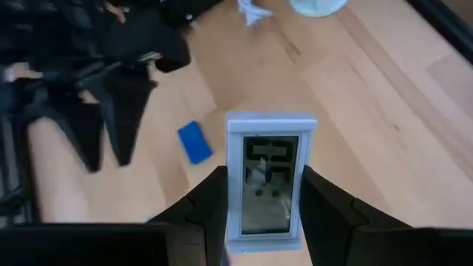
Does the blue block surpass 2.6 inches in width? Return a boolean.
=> False
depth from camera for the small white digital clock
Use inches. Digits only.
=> 3.7
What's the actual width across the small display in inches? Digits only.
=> 0.8
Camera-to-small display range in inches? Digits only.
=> 3.7
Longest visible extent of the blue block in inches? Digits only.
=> 2.5
